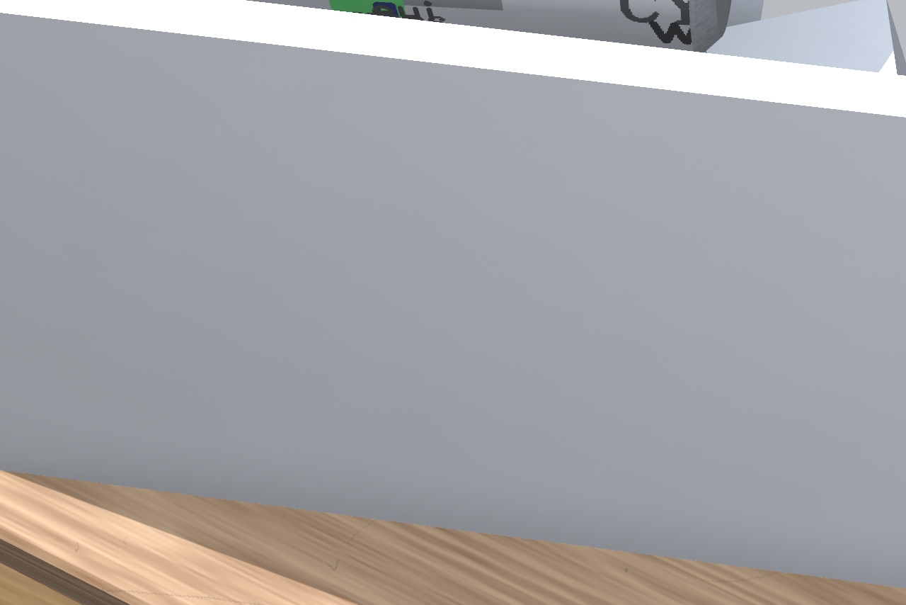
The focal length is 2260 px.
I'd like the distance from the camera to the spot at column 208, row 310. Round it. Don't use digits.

Forty-seven centimetres.

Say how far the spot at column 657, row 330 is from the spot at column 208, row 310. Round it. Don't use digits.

Nine centimetres.

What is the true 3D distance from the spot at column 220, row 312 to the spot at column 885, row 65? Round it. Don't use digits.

Fifteen centimetres.

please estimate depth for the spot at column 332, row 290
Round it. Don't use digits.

Forty-five centimetres.

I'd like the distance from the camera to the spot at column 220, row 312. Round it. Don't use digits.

Forty-seven centimetres.

